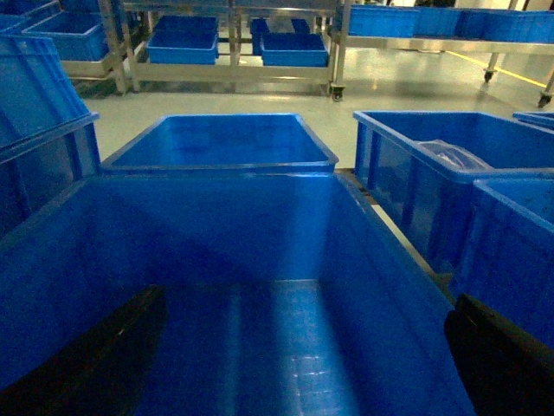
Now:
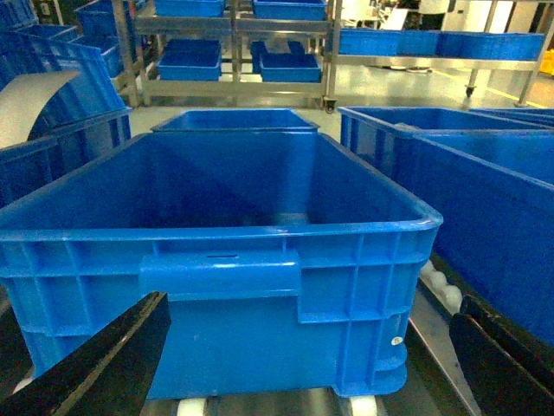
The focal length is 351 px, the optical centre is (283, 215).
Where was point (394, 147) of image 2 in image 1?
[439, 189]
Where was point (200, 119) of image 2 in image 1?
[183, 127]
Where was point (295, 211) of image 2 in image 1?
[303, 277]
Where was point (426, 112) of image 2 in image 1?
[460, 118]
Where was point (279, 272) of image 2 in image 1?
out of view
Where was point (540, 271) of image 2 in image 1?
out of view
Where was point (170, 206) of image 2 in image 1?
[131, 273]
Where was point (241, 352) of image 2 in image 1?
out of view
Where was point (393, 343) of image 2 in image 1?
out of view
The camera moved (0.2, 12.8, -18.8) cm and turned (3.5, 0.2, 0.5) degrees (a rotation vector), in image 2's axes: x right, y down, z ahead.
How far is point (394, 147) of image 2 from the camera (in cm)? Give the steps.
Match in image 1: (439, 189)
Lens distortion: small
With the camera's turn undone = (439, 189) rotated by (-3.5, -0.2, -0.5) degrees = (437, 209)
Disparity in y = 209 - 147 = 62 px
Pixels from centre = 209 - 215 = -6 px
Depth = (focal length × move down - pixels from centre × move ahead) / disparity = (351 × 12.8 - (-6) × (-18.8)) / 62 = (4492.8 - 112.8) / 62 = 4380 / 62 = 70.6 cm
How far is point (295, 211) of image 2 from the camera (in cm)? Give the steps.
Match in image 1: (303, 277)
Lens distortion: small
With the camera's turn undone = (303, 277) rotated by (-3.5, -0.2, -0.5) degrees = (303, 299)
Disparity in y = 299 - 211 = 88 px
Pixels from centre = 299 - 215 = 84 px
Depth = (focal length × move down - pixels from centre × move ahead) / disparity = (351 × 12.8 - 84 × (-18.8)) / 88 = (4492.8 - (-1579.2)) / 88 = 6072 / 88 = 69.0 cm
